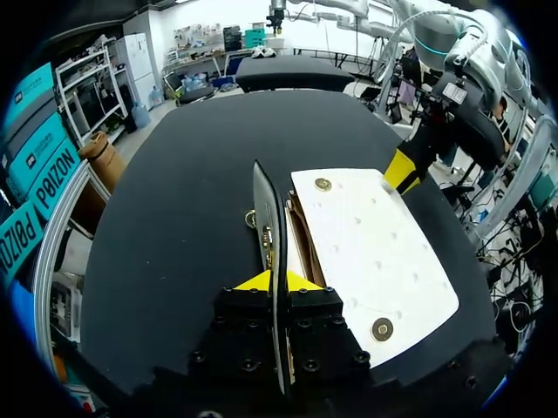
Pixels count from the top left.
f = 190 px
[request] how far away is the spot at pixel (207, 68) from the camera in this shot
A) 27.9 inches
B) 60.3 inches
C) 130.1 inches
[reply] C
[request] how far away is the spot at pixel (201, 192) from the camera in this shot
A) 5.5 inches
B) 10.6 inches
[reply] B
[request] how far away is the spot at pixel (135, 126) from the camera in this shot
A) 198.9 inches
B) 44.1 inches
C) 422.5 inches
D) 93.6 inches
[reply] D
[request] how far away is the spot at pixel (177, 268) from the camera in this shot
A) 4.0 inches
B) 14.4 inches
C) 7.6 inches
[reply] C
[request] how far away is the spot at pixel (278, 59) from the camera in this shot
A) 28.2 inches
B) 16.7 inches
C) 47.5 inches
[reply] C
